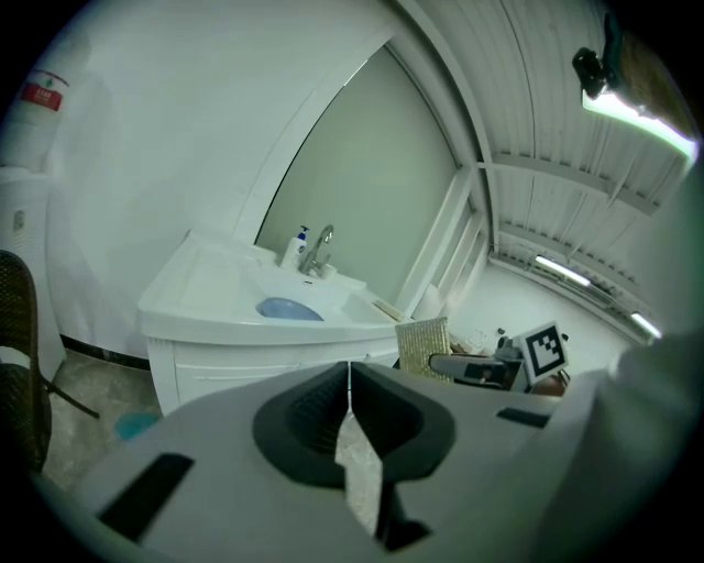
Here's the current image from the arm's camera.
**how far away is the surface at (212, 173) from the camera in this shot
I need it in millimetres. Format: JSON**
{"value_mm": 424}

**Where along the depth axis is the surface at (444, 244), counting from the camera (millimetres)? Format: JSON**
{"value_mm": 1692}

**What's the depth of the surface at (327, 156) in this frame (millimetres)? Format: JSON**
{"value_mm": 783}

